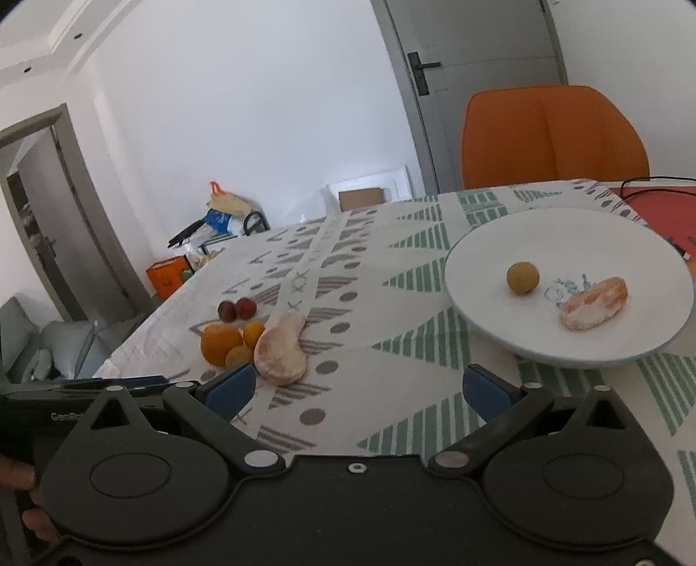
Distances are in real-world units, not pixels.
The distance from point <345, 440> to point <337, 16> is 70.9 inches.
Depth-wise, point <290, 135> exceeds point <279, 294> by 50.7 inches.
The distance separating point <290, 135> and point <521, 324> is roughly 69.1 inches.
Of point <398, 211> and point <521, 324>, the more remote from the camera is point <398, 211>.
Ranking point <540, 355> and point <337, 16> by depth, the farther comes out as point <337, 16>.
Along the camera's viewing axis, point <345, 440> is 7.2 inches out.
